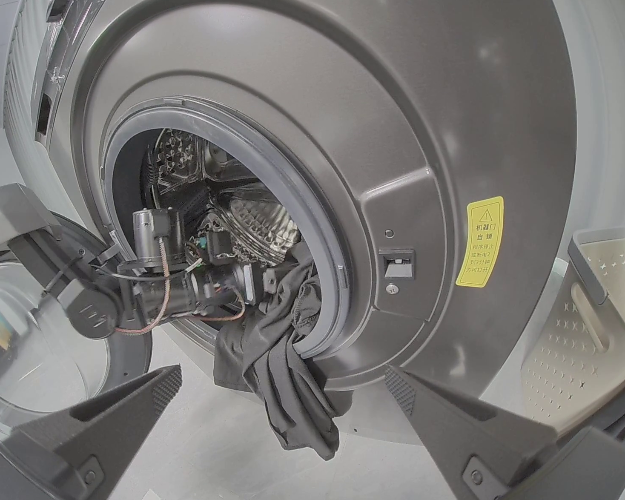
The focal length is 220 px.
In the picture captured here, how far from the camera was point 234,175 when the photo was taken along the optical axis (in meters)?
0.48

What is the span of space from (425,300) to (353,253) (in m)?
0.06

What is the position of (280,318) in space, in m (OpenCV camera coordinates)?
(-0.035, 0.078, 0.242)

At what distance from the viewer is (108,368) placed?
9.64 inches

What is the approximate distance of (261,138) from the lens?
0.372 feet

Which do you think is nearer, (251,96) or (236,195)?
(251,96)

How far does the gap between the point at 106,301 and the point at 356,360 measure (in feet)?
0.86

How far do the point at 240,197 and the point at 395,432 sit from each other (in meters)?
0.59

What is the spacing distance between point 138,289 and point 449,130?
0.26 m

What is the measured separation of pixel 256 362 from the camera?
0.24m

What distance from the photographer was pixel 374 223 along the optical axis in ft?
0.42

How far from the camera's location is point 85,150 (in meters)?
0.17

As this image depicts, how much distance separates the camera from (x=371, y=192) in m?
0.12

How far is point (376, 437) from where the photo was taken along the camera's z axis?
1.117 ft

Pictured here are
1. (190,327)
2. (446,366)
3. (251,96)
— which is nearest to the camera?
(251,96)

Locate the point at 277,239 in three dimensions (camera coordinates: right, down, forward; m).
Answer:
(-0.091, -0.027, 0.574)

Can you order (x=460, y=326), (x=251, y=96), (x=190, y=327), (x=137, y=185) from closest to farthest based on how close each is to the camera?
(x=251, y=96) → (x=460, y=326) → (x=137, y=185) → (x=190, y=327)

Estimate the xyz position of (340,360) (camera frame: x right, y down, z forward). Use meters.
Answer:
(0.034, 0.122, 0.232)

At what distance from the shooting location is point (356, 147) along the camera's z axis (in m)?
0.11

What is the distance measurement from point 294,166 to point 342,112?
0.04 metres

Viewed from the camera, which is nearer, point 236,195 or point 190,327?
point 190,327

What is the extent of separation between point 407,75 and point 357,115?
3.0 centimetres

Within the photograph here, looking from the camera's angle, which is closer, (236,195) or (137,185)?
(137,185)
